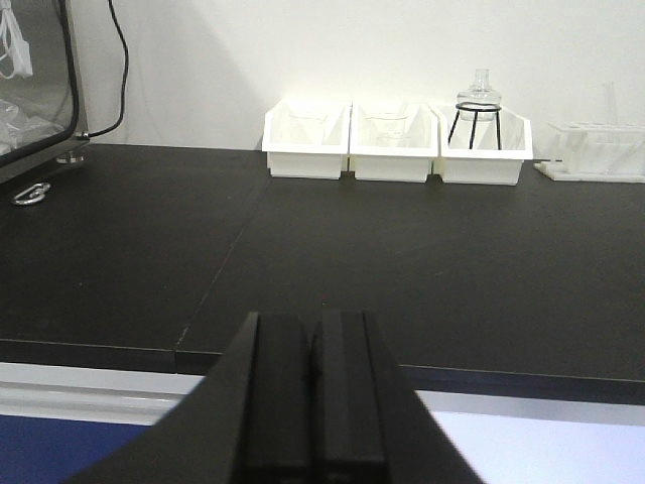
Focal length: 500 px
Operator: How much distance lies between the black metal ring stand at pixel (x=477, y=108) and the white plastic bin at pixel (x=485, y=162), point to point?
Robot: about 0.100 meters
